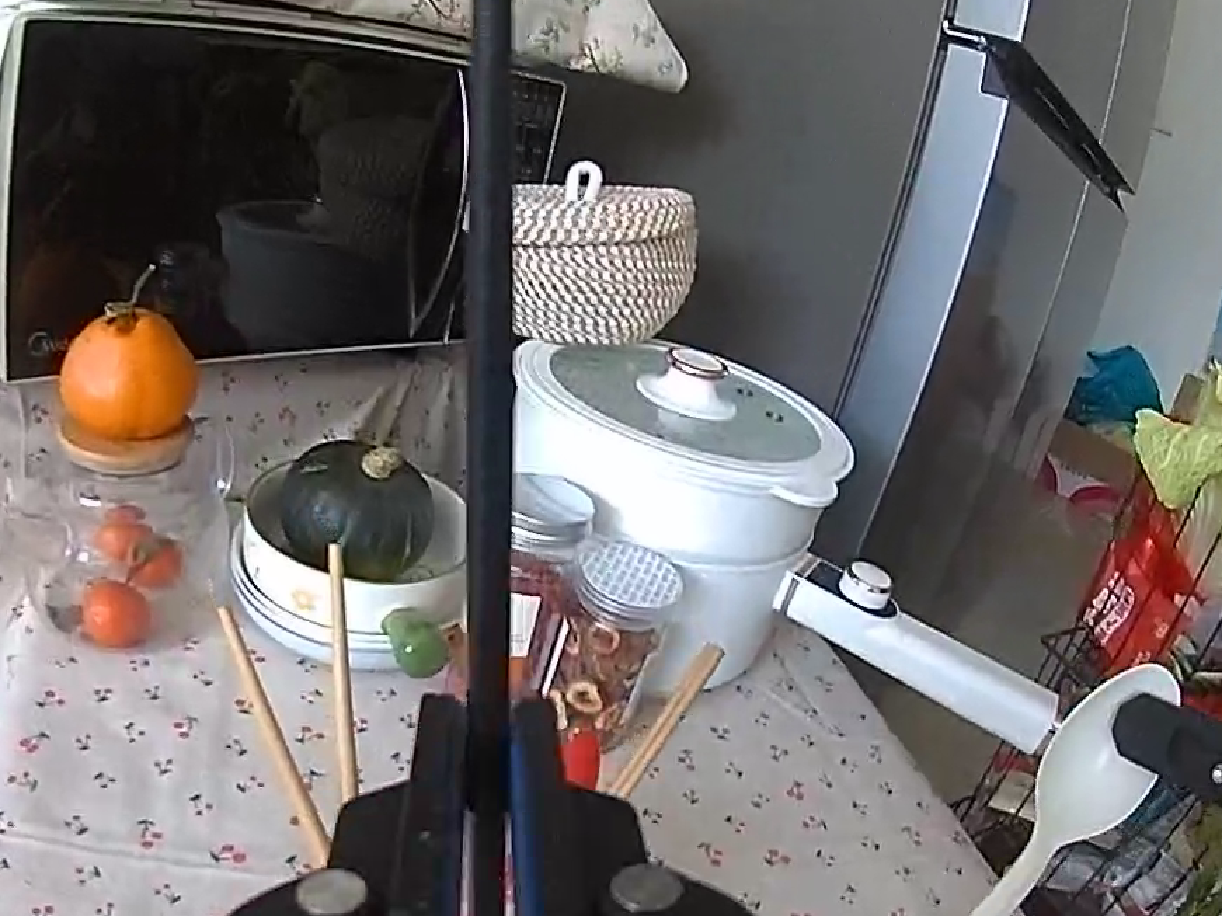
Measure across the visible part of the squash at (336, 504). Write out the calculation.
True size ≈ 9.8 cm
Edge pixels: (279, 490), (433, 528)
Size in the image = √((433 - 279)² + (528 - 490)²) = 159 px
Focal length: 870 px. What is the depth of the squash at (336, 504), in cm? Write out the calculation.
Distance from the camera = focal length × true size / size in the image = 870 × 9.8 / 159 = 53.6 cm
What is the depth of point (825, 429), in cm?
56.1
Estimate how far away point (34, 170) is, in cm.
44.8
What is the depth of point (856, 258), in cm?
68.4
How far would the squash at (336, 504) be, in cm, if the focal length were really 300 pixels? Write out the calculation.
Distance from the camera = focal length × true size / size in the image = 300 × 9.8 / 159 = 18.5 cm
